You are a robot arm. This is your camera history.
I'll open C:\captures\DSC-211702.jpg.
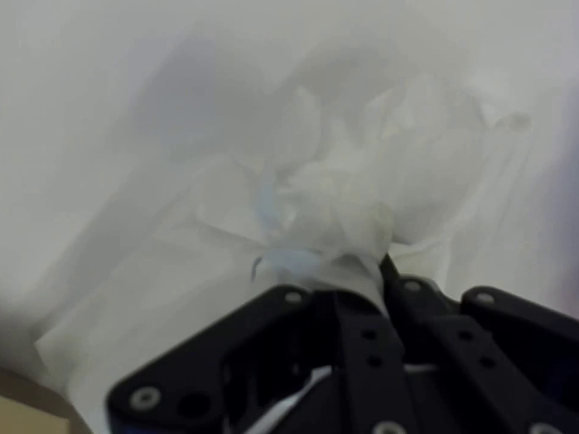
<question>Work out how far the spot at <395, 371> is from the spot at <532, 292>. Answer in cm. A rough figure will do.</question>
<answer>17 centimetres</answer>
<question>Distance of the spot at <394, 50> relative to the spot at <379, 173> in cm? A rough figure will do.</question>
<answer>7 centimetres</answer>
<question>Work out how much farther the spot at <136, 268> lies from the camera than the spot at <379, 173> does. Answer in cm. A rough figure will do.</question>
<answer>5 centimetres</answer>
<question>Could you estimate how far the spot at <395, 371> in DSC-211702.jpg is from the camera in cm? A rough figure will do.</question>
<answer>9 centimetres</answer>
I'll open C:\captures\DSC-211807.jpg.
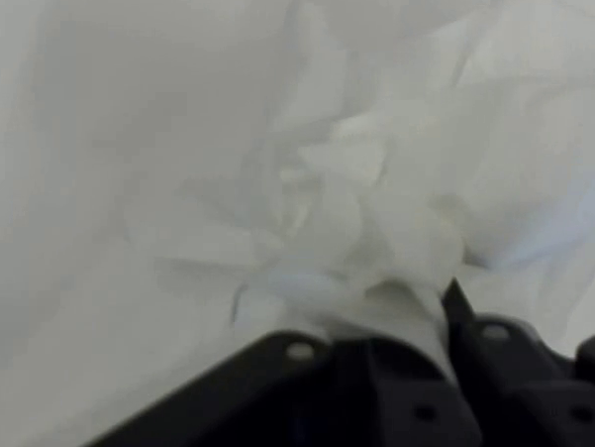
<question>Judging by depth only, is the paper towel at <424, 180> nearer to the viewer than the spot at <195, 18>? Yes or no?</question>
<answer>yes</answer>
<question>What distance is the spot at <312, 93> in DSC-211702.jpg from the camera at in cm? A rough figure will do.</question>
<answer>19 centimetres</answer>
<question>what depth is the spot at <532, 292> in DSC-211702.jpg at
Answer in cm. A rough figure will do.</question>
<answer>23 centimetres</answer>
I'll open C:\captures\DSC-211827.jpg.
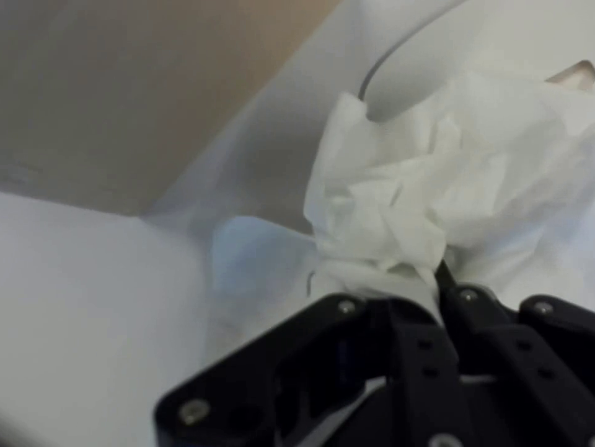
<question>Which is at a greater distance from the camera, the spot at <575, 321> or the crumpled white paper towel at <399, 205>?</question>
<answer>the crumpled white paper towel at <399, 205></answer>
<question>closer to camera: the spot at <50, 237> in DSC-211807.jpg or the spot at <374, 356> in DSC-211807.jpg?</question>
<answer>the spot at <374, 356> in DSC-211807.jpg</answer>
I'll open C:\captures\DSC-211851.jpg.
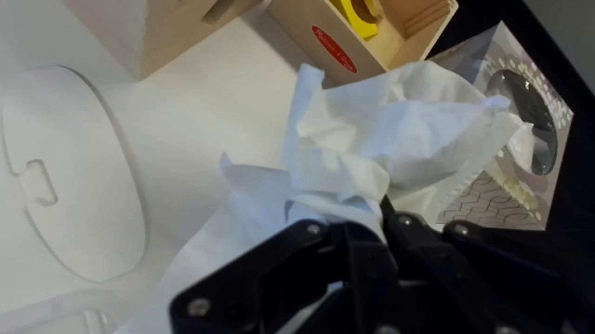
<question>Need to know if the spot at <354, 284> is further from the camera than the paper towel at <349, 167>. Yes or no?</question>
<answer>no</answer>
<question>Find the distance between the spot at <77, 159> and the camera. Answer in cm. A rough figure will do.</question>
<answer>22 centimetres</answer>
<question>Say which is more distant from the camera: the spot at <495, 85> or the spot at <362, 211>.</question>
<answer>the spot at <495, 85></answer>
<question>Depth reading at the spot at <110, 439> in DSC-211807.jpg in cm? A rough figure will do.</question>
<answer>10 centimetres</answer>
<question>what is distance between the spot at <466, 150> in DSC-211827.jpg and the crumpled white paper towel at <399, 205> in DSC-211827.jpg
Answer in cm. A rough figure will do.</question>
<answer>3 centimetres</answer>
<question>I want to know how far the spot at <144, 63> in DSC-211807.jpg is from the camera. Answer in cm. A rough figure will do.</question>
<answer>20 centimetres</answer>
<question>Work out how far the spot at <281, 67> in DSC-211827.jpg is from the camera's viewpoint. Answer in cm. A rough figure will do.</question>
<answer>19 centimetres</answer>
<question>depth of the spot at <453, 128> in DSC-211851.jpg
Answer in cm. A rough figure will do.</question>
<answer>14 centimetres</answer>
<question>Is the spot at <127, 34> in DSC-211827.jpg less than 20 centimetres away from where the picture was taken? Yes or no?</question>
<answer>yes</answer>
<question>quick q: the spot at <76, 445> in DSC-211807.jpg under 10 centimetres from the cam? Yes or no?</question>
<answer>no</answer>
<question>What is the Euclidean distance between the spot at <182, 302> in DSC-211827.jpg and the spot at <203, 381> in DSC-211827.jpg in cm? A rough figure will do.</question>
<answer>10 centimetres</answer>
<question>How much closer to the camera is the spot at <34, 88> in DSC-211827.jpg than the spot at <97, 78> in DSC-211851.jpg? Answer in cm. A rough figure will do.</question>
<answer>13 centimetres</answer>
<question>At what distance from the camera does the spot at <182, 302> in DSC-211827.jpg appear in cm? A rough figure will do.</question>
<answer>19 centimetres</answer>
